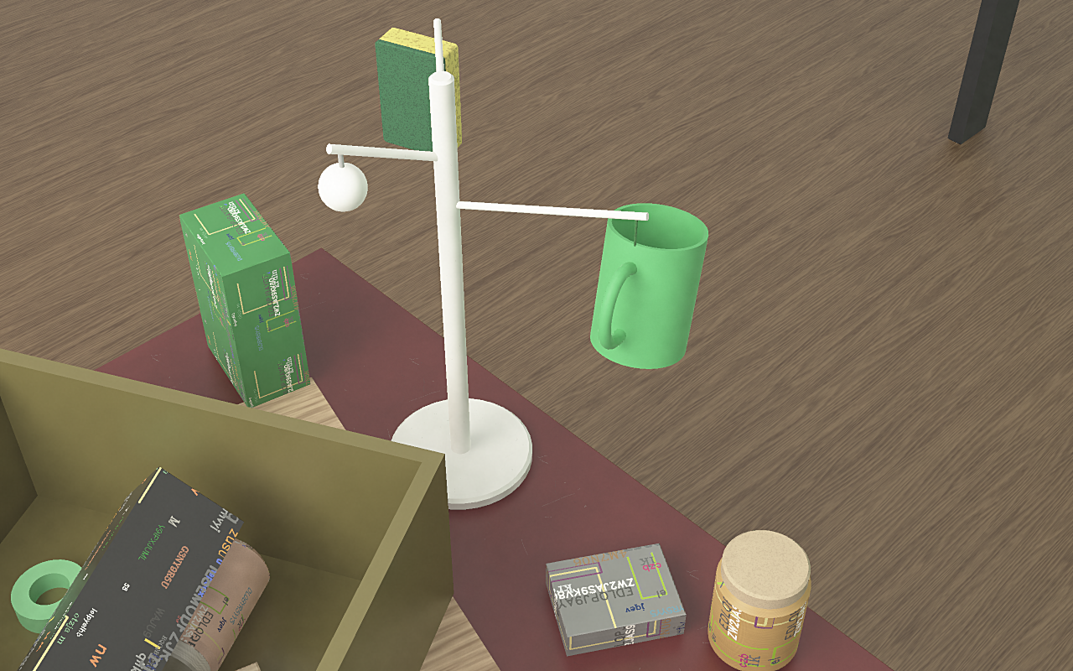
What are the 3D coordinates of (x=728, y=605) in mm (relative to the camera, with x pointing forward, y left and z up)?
(1013, -145, -205)

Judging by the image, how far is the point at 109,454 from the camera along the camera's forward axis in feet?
3.631

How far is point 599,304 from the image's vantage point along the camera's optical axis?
3.362 feet

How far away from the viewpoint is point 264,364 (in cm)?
124.4

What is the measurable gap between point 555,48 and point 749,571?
2.463 m

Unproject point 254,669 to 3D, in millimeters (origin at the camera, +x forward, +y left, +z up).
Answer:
(1011, 213, -253)

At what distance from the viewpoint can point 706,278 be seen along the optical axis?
2.646 m

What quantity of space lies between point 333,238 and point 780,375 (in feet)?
3.121

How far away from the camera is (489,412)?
1.248 meters

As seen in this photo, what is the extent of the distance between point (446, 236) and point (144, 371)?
42.6cm

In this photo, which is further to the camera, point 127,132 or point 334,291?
point 127,132

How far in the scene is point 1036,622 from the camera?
204.0 cm

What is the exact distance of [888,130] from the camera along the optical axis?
3035mm

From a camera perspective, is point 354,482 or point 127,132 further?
point 127,132

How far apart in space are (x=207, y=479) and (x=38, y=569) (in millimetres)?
161

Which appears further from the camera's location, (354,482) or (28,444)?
(28,444)

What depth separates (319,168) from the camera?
2.921 metres
